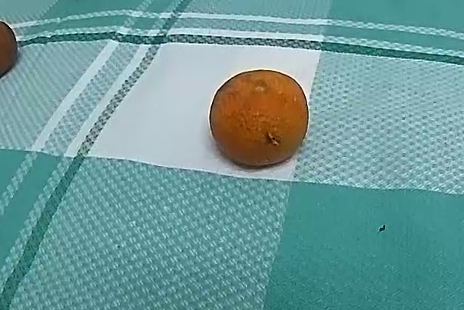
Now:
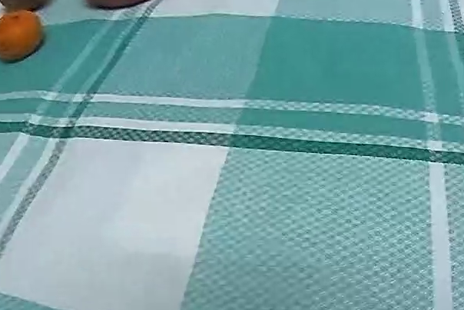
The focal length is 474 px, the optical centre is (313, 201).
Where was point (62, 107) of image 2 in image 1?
[150, 22]
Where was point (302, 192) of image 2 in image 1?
[392, 83]
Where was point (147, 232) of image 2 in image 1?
hidden
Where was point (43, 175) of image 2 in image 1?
[138, 71]
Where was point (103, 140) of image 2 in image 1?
[198, 44]
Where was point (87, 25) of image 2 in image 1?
out of view
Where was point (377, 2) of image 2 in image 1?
out of view
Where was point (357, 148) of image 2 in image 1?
[432, 57]
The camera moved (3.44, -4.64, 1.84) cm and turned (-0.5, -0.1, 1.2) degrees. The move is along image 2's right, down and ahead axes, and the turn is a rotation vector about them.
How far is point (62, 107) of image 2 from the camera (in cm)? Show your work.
Same point in image 1: (150, 22)
Lens distortion: too large to triangulate
Estimated depth ≈ 19.9 cm
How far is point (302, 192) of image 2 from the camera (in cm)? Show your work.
Same point in image 1: (392, 83)
Lens distortion: small
Corrected for the turn = (392, 83) rotated by (0.5, 0.1, -1.2) degrees = (390, 77)
Shift in y = 77 - 192 = -115 px
Pixels from centre = 77 - 201 = -124 px
Depth = (focal length × move down - pixels from centre × move ahead) / shift = (474 × (-4.64) - (-124) × 1.84) / (-115) = (-2199.36 - (-228.16)) / (-115) = -1971.2 / (-115) = 17.1 cm
